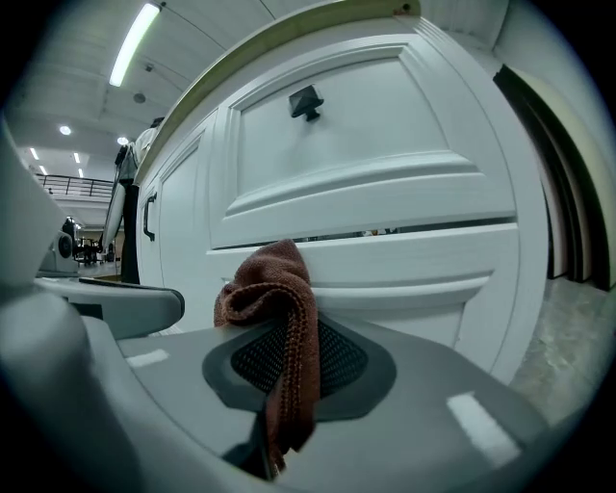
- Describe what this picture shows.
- A fisheye view from a gripper shows it holding a brown cloth in front of a white cabinet with dark hardware, inside a large room with ceiling lights.
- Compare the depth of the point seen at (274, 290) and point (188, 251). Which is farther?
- Point (188, 251) is further.
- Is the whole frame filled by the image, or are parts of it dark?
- The corners are black, as the fisheye view doesn't fill the whole frame.
